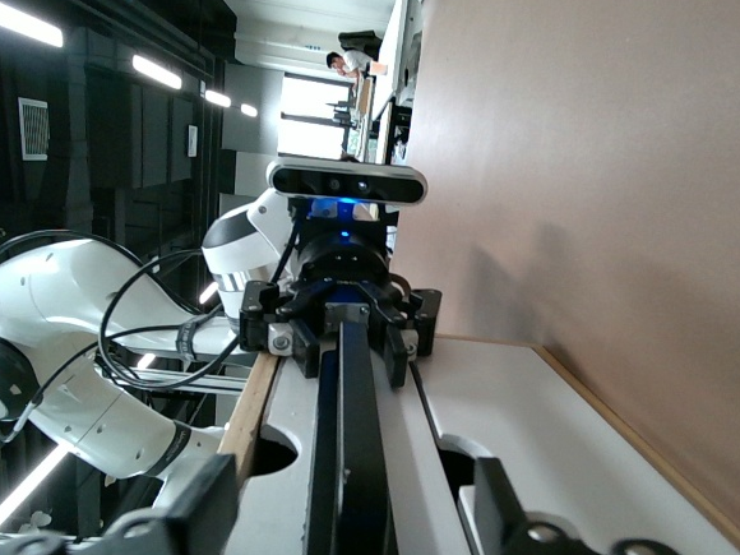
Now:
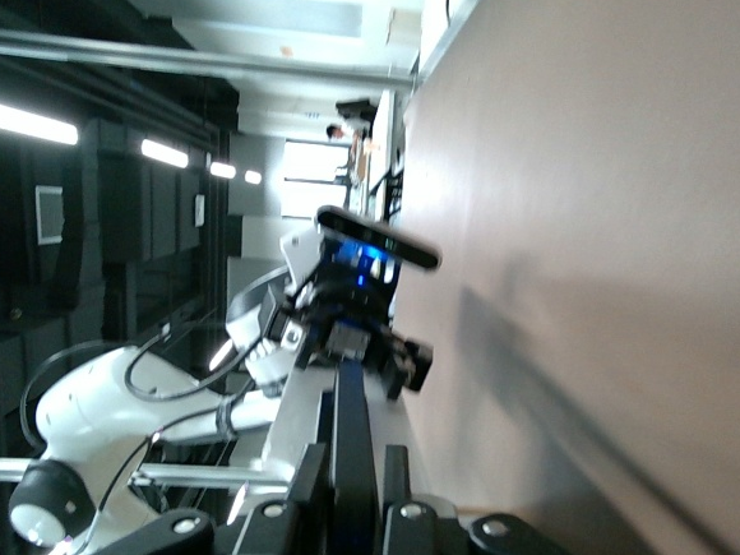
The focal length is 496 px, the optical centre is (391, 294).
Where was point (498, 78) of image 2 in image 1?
out of view
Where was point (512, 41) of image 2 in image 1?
out of view
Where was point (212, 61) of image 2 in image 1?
out of view
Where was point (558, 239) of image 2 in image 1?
[636, 11]
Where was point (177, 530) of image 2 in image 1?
on the gripper
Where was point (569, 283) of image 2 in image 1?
[650, 51]
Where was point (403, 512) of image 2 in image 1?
on the gripper
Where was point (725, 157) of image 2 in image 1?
out of view
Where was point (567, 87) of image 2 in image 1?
out of view
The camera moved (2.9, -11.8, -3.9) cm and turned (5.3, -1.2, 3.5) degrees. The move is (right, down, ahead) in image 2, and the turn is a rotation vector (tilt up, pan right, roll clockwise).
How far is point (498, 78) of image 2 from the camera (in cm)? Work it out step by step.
Match in image 1: out of view, so can't triangulate
Depth ≈ 53.1 cm
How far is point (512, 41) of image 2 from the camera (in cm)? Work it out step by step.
Match in image 1: out of view, so can't triangulate
Depth ≈ 48.8 cm
